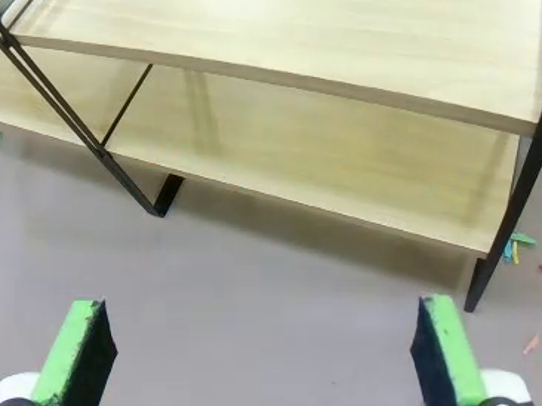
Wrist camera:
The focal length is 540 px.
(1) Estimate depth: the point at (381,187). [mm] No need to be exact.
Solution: 457 millimetres.
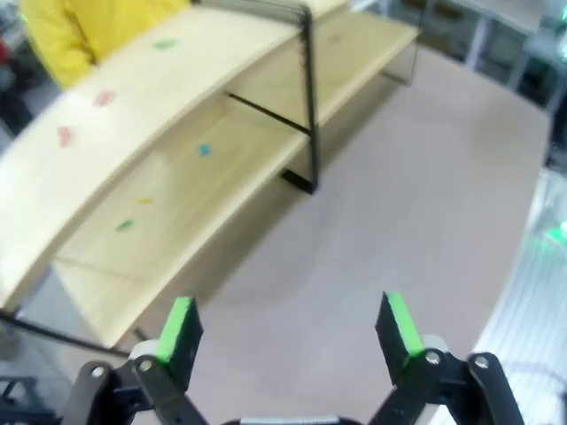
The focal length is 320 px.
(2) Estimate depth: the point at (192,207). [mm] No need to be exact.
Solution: 417 millimetres.
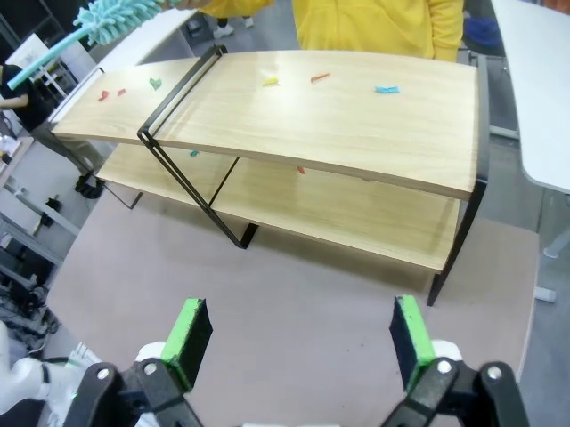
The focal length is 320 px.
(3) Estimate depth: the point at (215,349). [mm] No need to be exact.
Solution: 627 millimetres.
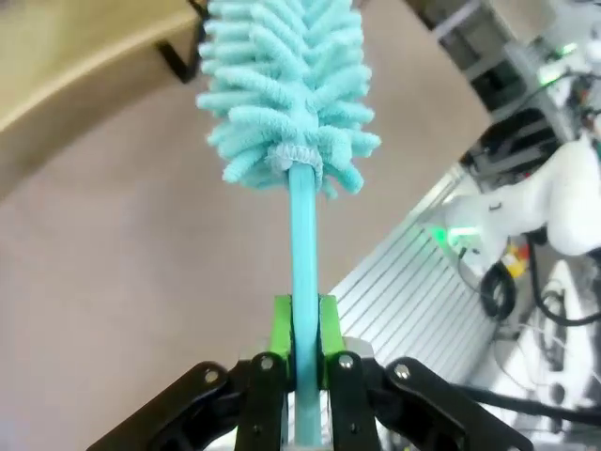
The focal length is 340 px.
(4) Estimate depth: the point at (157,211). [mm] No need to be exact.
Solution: 437 millimetres.
